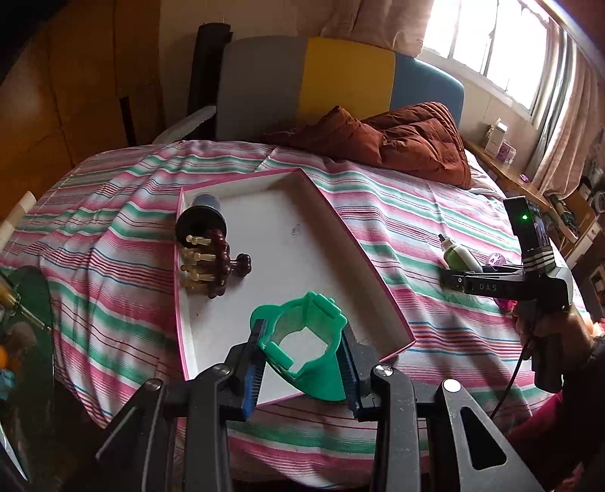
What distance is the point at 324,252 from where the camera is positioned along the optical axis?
272 millimetres

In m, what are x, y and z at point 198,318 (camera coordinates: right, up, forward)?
(-0.098, -0.052, 0.204)

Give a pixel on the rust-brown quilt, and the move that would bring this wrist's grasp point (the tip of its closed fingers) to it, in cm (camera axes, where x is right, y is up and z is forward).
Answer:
(408, 140), offset (25.3, 32.3, 31.2)

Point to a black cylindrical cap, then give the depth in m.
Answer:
[200, 223], 0.233 m

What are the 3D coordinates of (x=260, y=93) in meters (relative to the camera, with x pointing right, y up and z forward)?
(-0.170, 0.729, 0.785)

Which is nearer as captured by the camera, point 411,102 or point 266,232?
point 266,232

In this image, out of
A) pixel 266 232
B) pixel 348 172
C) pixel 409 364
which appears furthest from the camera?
pixel 348 172

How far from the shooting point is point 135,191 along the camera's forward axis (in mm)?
323

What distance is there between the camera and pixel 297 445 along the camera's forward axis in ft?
0.474

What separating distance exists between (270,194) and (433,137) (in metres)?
0.498

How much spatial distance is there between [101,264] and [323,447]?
334 mm

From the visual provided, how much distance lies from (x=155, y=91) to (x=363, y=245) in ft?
4.815

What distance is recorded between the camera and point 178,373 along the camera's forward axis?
0.167 metres

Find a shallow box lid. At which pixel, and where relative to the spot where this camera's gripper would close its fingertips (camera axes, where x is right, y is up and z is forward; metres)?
(303,242), offset (0.003, 0.061, 0.148)

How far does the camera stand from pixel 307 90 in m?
0.767

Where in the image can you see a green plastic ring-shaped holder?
(303, 341)

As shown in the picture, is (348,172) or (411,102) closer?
(348,172)

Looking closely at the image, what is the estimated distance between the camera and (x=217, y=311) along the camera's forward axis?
0.211 m

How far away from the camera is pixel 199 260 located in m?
0.182

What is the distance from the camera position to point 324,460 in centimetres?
13.8

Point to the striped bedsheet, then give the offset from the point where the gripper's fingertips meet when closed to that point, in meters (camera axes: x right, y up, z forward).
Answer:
(114, 265), offset (-0.249, 0.033, 0.106)
